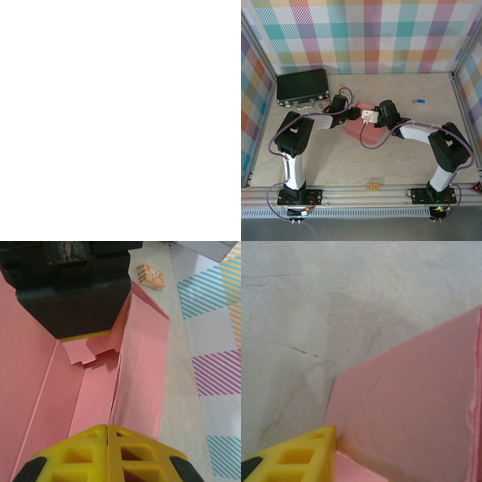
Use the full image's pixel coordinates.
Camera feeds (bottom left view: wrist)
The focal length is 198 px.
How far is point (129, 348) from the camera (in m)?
0.107
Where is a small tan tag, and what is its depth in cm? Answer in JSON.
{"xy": [151, 276], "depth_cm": 31.9}
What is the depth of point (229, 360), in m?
0.389
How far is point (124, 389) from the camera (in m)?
0.100
